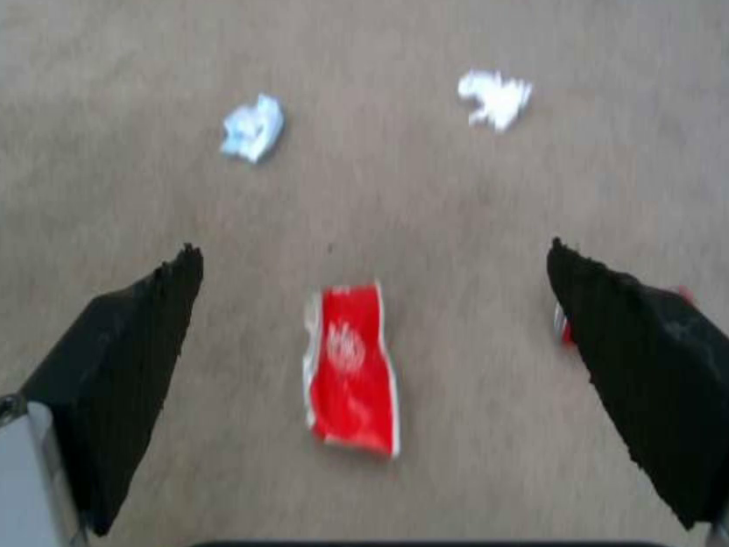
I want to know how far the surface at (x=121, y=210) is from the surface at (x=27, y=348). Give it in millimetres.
about 189 millimeters
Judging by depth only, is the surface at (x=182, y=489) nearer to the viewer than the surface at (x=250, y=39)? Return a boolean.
true
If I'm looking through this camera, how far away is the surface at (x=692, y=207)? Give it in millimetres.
about 568 millimeters
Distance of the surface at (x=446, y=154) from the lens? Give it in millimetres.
about 644 millimeters
